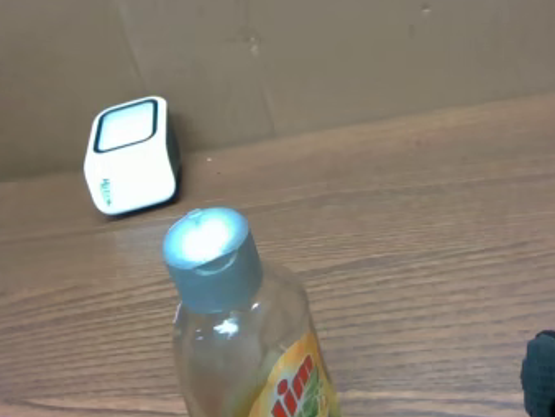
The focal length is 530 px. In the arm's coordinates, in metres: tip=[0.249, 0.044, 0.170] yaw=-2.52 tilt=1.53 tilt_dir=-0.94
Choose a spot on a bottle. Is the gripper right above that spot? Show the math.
Bottle: pixel (250, 365)
Where the gripper would land: below the picture
Offset right in the picture: about -0.025 m
Offset up in the picture: about 0.065 m
Picture right, in the arm's axes = (cos(yaw), sin(yaw)) = (cos(-2.52), sin(-2.52)) = (-0.813, -0.582)
Picture up, in the arm's axes = (-sin(yaw), cos(yaw)) = (0.582, -0.813)
Move = offset right * picture right + offset up * picture up = -0.025 * (-0.813, -0.582) + 0.065 * (0.582, -0.813) = (0.058, -0.038) m
New position = tip + move = (0.249, 0.044) + (0.058, -0.038) = (0.307, 0.006) m
Length of the move = sqrt(0.058^2 + (-0.038)^2) = 0.069 m
Lined up (within 0.02 m)? 0.069 >= 0.02, so no
